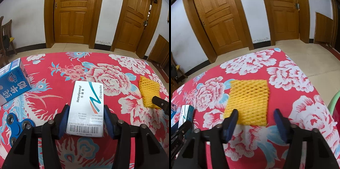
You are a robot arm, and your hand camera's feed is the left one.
the red floral tablecloth near column 64, row 91 camera range ... 6 inches
depth reading for the point at column 50, row 64 ... 8 inches
closer: the point at column 118, row 82 or the white medicine box near column 88, row 104 ... The white medicine box near column 88, row 104
